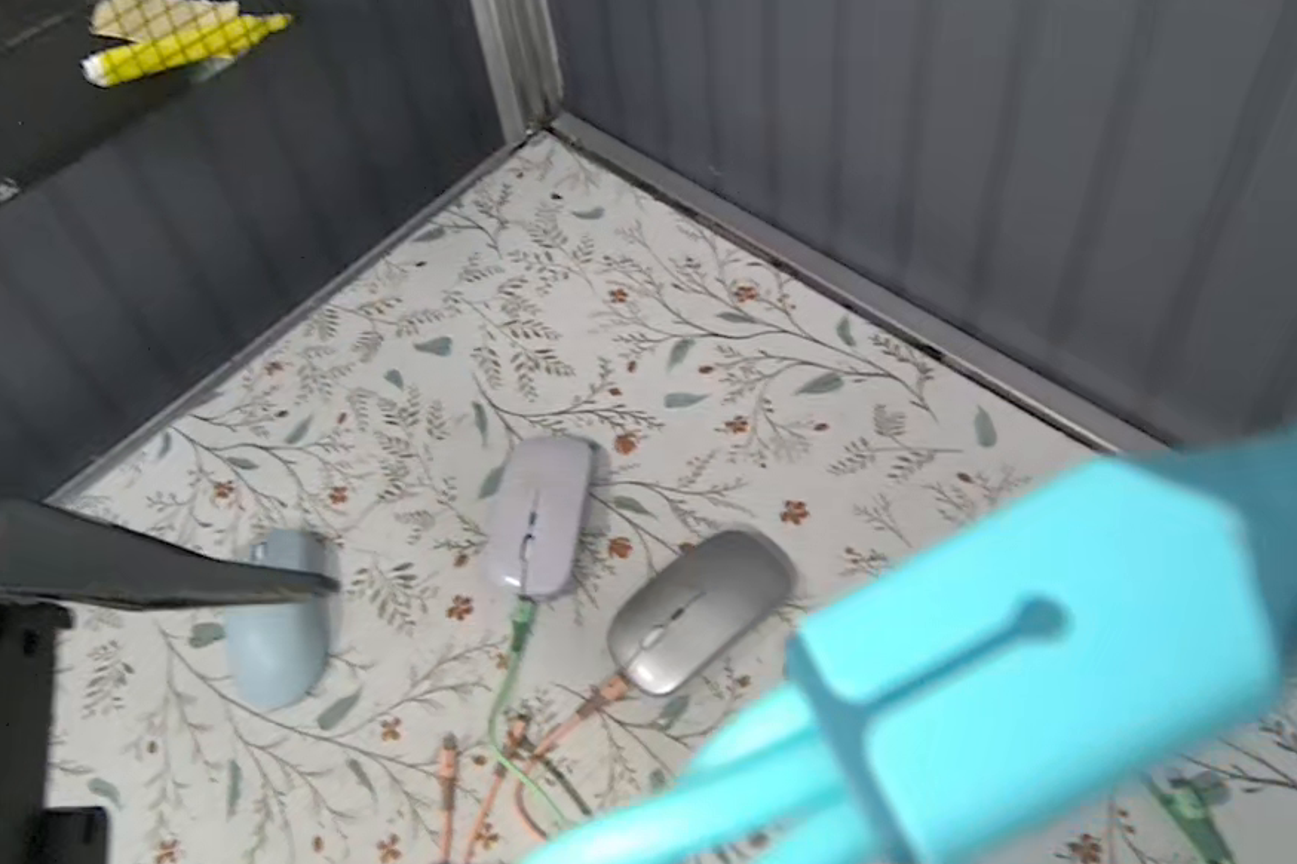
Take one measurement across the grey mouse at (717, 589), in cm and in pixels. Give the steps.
Physical size ≈ 11.5 cm
Edges: (620, 670), (772, 545)
Apparent size = √((772 - 620)² + (670 - 545)²) = 197 px
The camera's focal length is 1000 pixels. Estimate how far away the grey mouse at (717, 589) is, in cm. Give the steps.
Depth = focal length · physical size / apparent size = 1000 · 11.5 / 197 = 58.4 cm
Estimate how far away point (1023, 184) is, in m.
0.570
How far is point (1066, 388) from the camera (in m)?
0.633
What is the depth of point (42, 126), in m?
0.527
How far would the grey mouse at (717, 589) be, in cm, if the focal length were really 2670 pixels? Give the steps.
Depth = focal length · physical size / apparent size = 2670 · 11.5 / 197 = 155.9 cm
